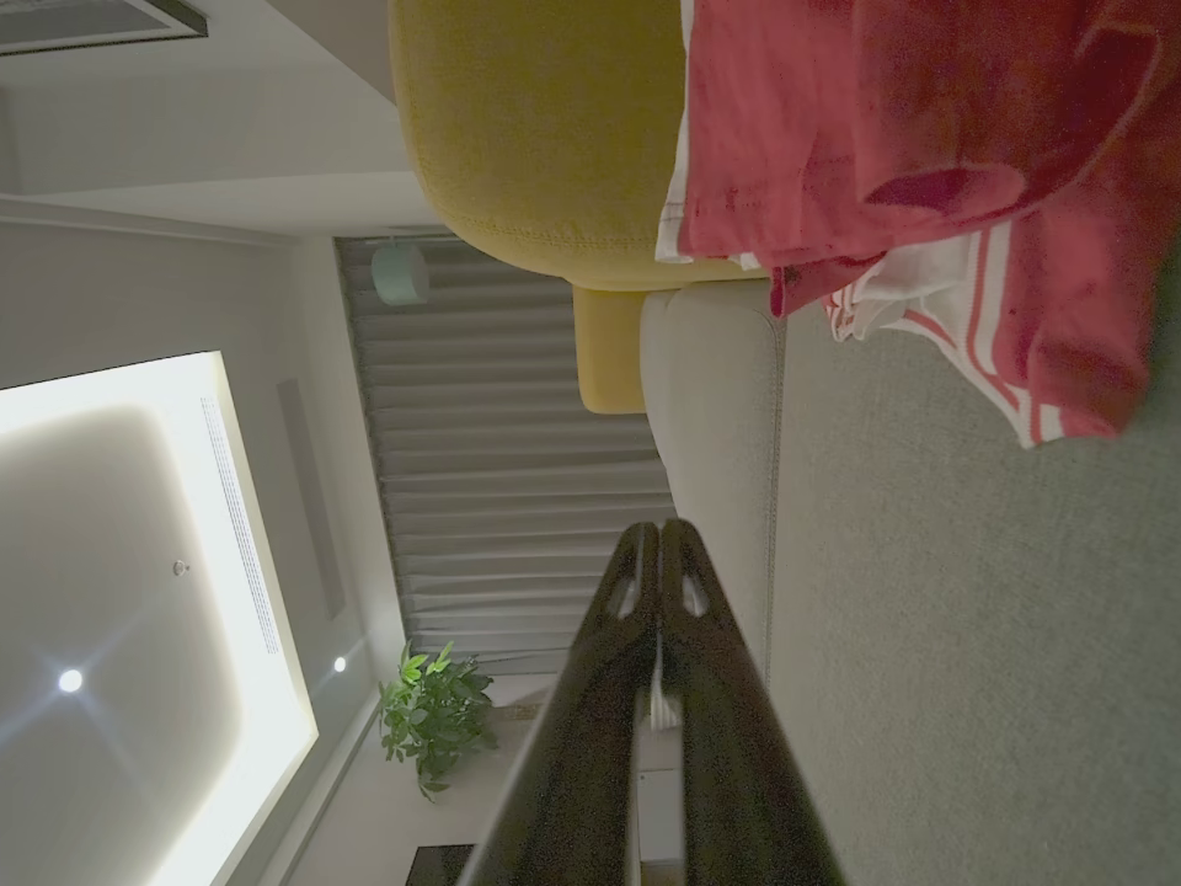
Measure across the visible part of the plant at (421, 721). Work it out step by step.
Real size: about 70.1 cm
Edge pixels: (386, 752), (479, 672)
Apparent size = sqrt((479 - 386)^2 + (752 - 672)^2) = 123 px
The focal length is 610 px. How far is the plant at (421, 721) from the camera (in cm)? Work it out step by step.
Distance from the camera = focal length * real size / apparent size = 610 * 70.1 / 123 = 347.7 cm
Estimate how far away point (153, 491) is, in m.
2.451
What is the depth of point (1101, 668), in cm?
14.5
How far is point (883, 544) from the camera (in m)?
0.249
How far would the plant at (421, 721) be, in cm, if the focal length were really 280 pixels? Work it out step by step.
Distance from the camera = focal length * real size / apparent size = 280 * 70.1 / 123 = 159.6 cm
